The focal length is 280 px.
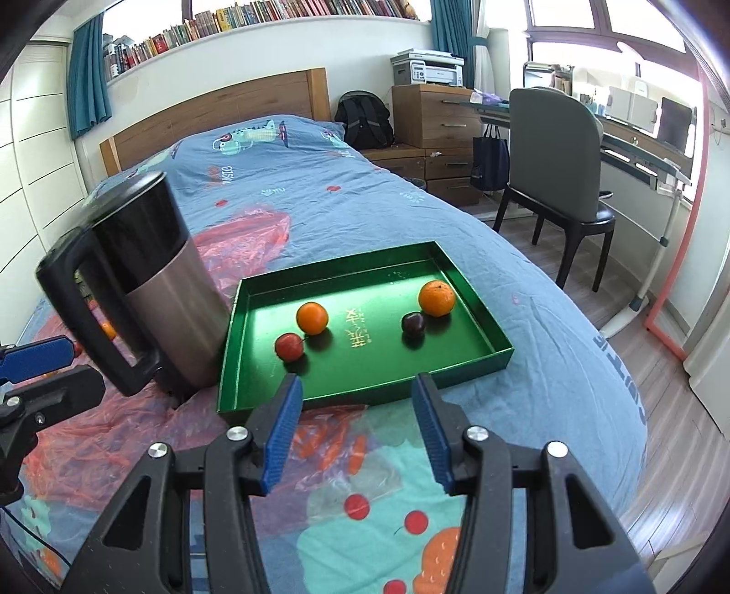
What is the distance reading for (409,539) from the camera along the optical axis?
0.529ft

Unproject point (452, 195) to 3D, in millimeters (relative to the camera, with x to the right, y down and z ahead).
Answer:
(650, -747, 1715)

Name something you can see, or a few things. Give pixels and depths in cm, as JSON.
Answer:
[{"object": "bed", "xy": [319, 201], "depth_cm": 67.2}, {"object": "red fruit", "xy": [289, 346], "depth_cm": 29.3}, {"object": "green tray", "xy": [483, 331], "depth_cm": 30.6}, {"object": "dark plum", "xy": [413, 324], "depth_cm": 30.4}, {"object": "steel kettle", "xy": [151, 293], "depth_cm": 20.5}, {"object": "orange", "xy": [311, 317], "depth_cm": 31.9}]

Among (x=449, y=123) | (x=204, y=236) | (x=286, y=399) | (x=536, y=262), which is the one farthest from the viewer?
(x=449, y=123)

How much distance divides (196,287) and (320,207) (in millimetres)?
439

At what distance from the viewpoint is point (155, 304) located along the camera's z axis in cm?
21.2

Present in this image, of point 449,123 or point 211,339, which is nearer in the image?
point 211,339

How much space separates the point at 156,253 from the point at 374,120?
1682 mm

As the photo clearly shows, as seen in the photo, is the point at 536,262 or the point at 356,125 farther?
the point at 356,125

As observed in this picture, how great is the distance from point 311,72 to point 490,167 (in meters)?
1.23

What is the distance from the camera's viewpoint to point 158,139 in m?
1.19

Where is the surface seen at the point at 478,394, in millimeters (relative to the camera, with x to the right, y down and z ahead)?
(121, 87, 250)

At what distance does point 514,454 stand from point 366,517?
0.560 ft

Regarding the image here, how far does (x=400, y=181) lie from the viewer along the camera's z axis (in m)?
0.80

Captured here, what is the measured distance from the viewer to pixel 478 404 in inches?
9.52

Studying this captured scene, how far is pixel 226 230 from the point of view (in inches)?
22.07

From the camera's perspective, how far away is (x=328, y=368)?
0.975ft

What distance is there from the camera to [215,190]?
91.5 cm
